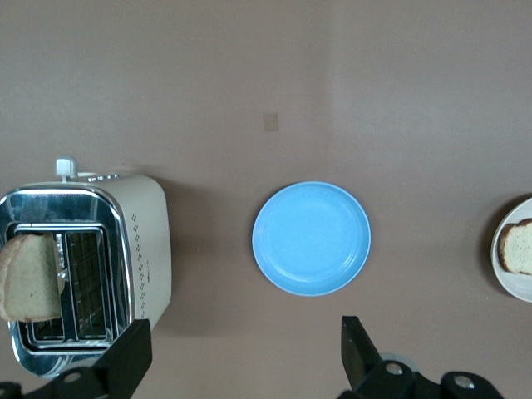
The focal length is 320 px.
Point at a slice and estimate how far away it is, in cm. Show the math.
Position in the image: (30, 298)
Edge pixels: (30, 234), (30, 321)
Apparent span = 321 - 234 = 87 px
True span ≈ 9.9 cm
Depth = focal length * true span / apparent span = 320 * 9.9 / 87 = 36.4 cm
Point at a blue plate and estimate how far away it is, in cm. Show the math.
Position in the image: (311, 230)
Edge pixels: (253, 238), (370, 238)
Apparent span = 370 - 253 = 117 px
True span ≈ 19.9 cm
Depth = focal length * true span / apparent span = 320 * 19.9 / 117 = 54.4 cm
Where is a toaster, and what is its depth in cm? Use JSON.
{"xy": [105, 219], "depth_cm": 36.8}
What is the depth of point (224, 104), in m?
0.52
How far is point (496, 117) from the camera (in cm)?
53.0
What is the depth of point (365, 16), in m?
0.50
